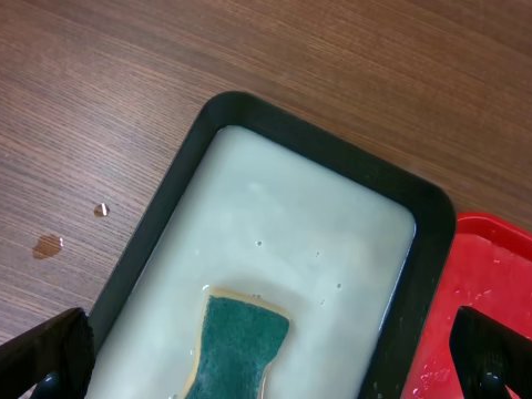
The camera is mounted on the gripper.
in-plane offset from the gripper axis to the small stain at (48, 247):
0.152 m left; 0.064 m down
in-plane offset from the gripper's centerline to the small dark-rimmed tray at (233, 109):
0.027 m left; 0.018 m up
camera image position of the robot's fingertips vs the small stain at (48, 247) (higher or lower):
lower
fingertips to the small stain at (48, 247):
0.212 m
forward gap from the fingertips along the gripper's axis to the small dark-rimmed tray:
0.185 m
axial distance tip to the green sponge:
0.113 m
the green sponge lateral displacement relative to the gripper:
0.018 m left
